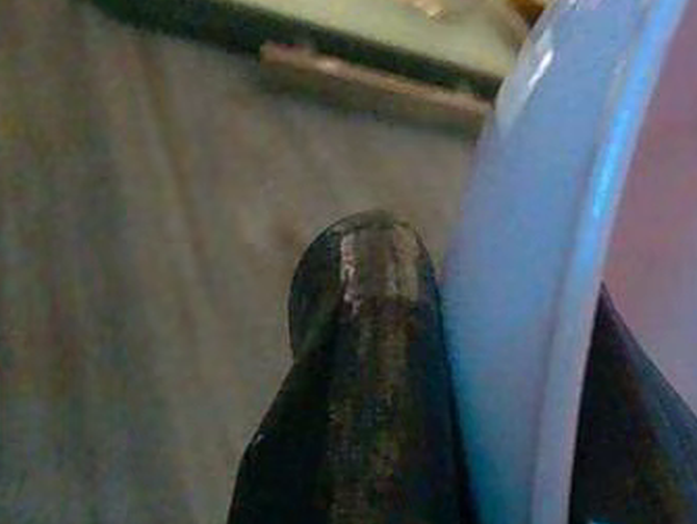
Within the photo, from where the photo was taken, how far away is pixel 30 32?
0.313 m

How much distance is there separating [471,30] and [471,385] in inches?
16.90

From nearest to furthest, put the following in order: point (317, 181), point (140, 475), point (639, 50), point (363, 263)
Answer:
point (639, 50) < point (363, 263) < point (140, 475) < point (317, 181)

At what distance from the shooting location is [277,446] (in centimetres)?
6.3

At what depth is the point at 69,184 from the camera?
0.840 ft

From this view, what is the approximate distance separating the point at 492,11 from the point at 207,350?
356mm

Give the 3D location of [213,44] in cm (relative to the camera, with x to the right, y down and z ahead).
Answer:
(-5.9, -9.6, 36.5)

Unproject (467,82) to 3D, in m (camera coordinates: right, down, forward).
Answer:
(0.060, -0.092, 0.422)

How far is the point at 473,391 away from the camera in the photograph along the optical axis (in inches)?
2.72

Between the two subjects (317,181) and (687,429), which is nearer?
(687,429)

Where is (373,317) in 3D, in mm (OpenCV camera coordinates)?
(2, 5, 72)

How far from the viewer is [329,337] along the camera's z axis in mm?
71

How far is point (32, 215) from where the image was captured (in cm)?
23.8

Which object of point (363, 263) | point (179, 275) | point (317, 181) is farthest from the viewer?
point (317, 181)

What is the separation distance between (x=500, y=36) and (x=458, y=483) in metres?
0.445

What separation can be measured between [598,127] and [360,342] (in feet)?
0.084

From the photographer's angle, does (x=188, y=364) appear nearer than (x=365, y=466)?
No

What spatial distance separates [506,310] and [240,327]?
0.179m

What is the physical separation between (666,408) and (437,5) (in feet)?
1.407

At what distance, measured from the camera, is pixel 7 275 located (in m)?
0.218

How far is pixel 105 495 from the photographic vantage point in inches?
7.26

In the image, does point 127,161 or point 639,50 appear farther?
point 127,161

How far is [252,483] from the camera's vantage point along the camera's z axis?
0.062 meters
